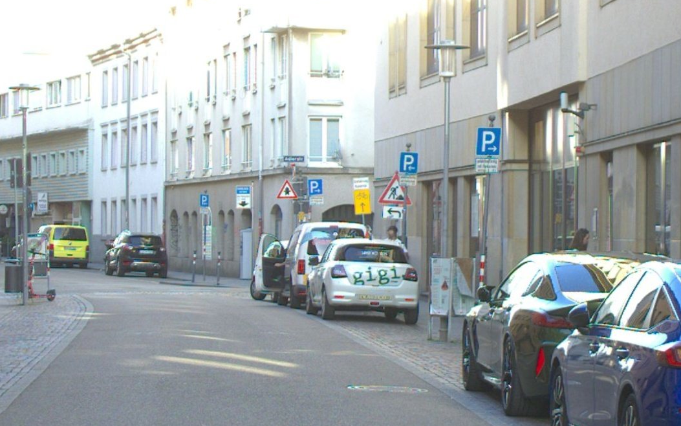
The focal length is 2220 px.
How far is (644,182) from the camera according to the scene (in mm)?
30886

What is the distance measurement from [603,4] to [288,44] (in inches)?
1517

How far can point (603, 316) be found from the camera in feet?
48.3

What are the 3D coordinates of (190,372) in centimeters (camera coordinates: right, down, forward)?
(-155, 163, 2278)

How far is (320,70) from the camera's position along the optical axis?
69.4 metres

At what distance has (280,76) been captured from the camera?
240 feet

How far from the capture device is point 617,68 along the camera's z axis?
110ft

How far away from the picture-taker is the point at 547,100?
40128 millimetres

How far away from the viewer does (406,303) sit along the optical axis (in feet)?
131

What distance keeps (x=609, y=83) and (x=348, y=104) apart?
35631 millimetres

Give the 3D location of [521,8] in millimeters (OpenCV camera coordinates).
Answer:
(3445, -3861, 42366)

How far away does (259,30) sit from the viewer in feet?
252

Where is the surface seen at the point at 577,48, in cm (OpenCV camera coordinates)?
(387, -266, 3636)

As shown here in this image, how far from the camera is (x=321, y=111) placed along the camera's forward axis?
69381mm
